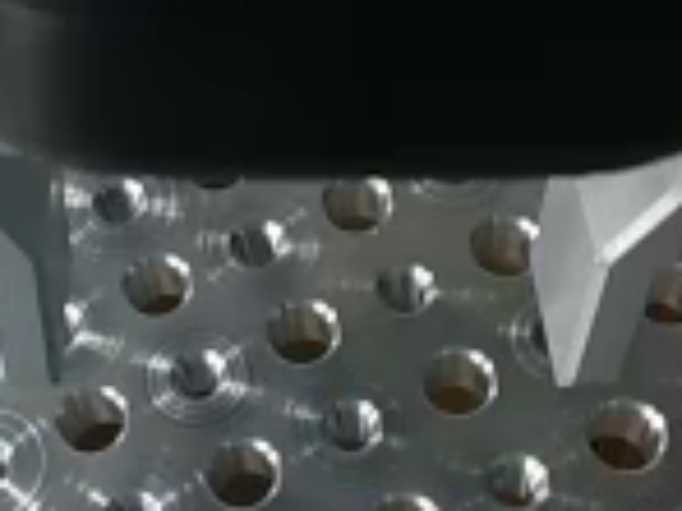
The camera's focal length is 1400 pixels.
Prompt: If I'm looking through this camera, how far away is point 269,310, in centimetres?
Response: About 17.8cm.

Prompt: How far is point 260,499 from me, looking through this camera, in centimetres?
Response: About 16.6cm.

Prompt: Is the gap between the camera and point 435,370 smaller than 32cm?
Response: Yes.

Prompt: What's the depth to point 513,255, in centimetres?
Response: About 18.2cm.

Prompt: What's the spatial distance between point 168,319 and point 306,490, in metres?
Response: About 0.029m.

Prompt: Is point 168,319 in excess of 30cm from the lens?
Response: No.

